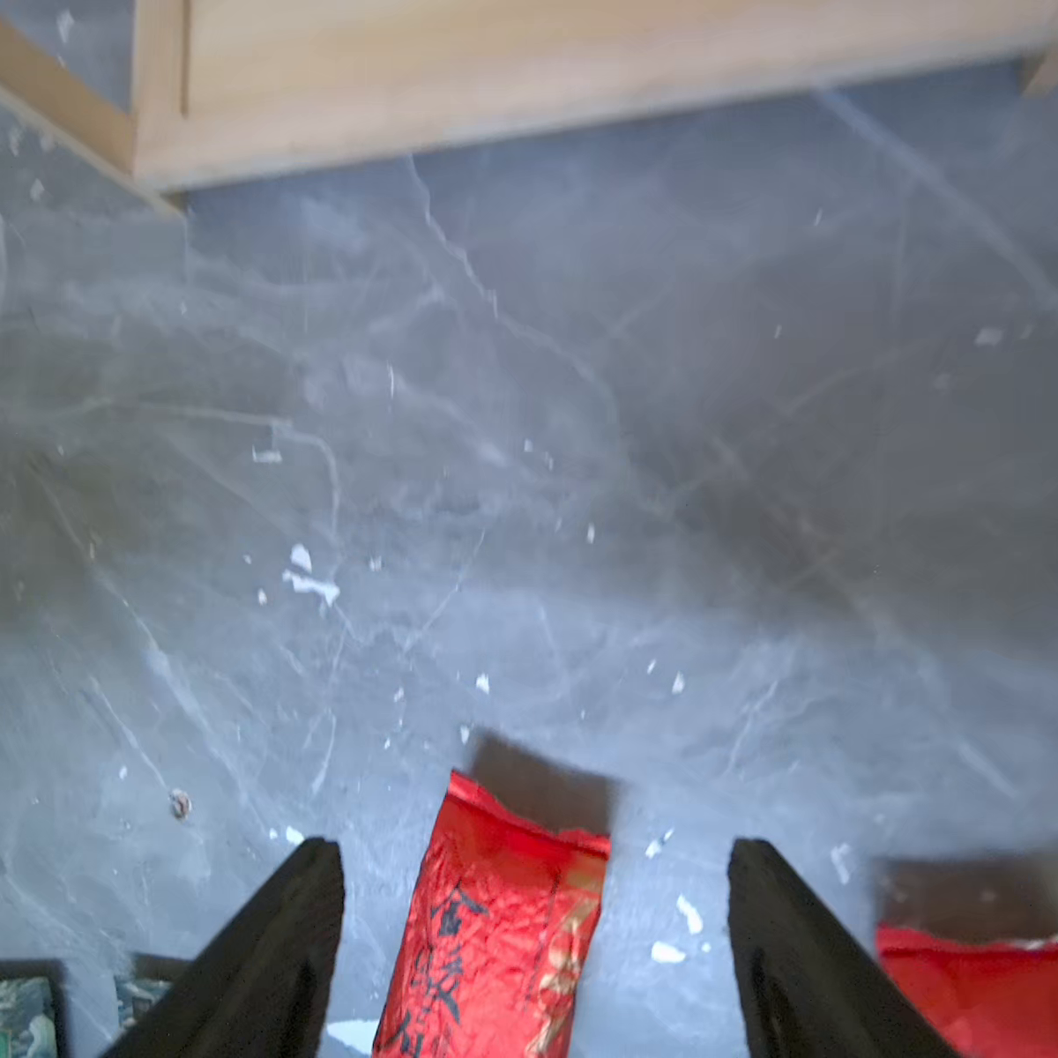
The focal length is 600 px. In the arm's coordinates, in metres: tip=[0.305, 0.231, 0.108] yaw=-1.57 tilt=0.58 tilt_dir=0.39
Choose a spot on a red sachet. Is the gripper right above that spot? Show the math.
Red sachet: at (502, 916)
Where the gripper would land: (604, 720)
Offset right in the picture: about -0.027 m
Offset up in the picture: about -0.049 m
Picture right, in the arm's axes = (cos(yaw), sin(yaw)) = (cos(-1.57), sin(-1.57)) = (0.001, -1.000)
Picture up, in the arm's axes = (-sin(yaw), cos(yaw)) = (1.000, 0.001)
Move = offset right * picture right + offset up * picture up = -0.027 * (0.001, -1.000) + (-0.049) * (1.000, 0.001) = (-0.049, 0.027) m
Goal = tip + move = (0.305, 0.231) + (-0.049, 0.027) = (0.256, 0.258) m
Length of the move = sqrt((-0.049)^2 + 0.027^2) = 0.056 m
Lined up (within 0.02 m)? 0.056 >= 0.02, so no
